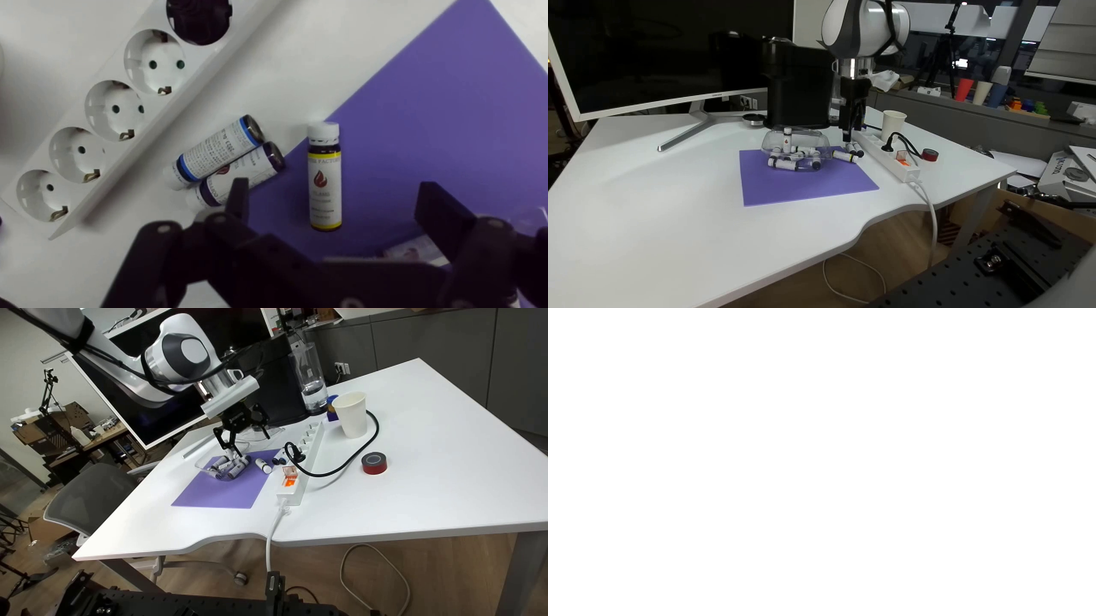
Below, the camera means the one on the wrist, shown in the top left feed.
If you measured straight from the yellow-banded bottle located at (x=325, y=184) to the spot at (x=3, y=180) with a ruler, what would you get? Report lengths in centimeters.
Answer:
26.4 cm
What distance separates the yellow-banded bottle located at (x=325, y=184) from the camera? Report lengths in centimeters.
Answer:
21.8 cm
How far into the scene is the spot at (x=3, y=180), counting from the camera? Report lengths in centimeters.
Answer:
26.1 cm
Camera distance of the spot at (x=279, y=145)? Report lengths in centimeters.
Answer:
24.1 cm
